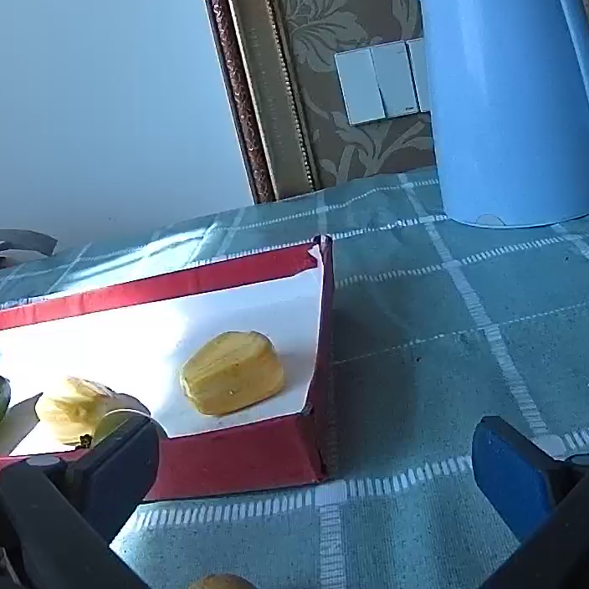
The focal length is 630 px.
Q: If you need the shorter item, which of the yellow fruit chunk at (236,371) or the blue kettle should you not choose?
A: the blue kettle
Q: If the blue kettle were slid sideways to the nearer side edge of the photo, which edge would it reach, left or right?
A: right
Q: Suppose the camera were aimed squarely at the yellow fruit chunk. Which way, right or left, should it pan to center the blue kettle?
A: right
Q: Does a band rising from the image's bottom edge touch the small round yellow-brown fruit at (222,586) before it touches the yellow fruit chunk?
A: yes
Q: If the blue kettle gets picked up only if it is not farther from the camera than the small round yellow-brown fruit at (222,586), does the blue kettle get picked up?
A: no
Q: Suppose the yellow fruit chunk and the small round yellow-brown fruit at (222,586) were shifted, keeping their distances from the camera, so it looked straight through both. Which would be at the back, the yellow fruit chunk or the small round yellow-brown fruit at (222,586)?
A: the yellow fruit chunk
